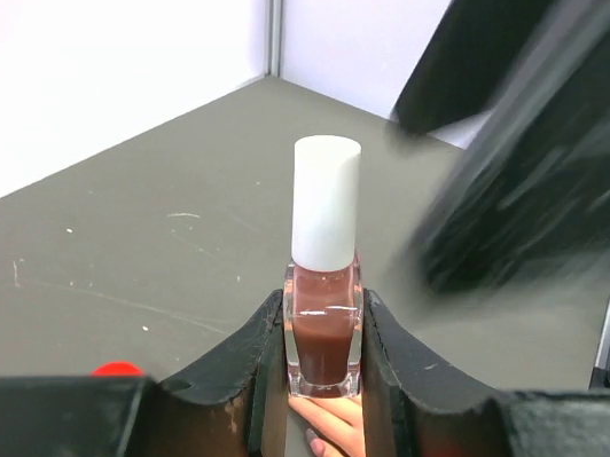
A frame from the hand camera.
The white cap located at 326,203 lies at a distance from the point at 423,71 of about seven centimetres.
The straight-line distance between the point at 281,187 and the point at 155,39 is thirty-two centimetres.
The camera's distance to the point at 423,71 comes out to fourteen centimetres.
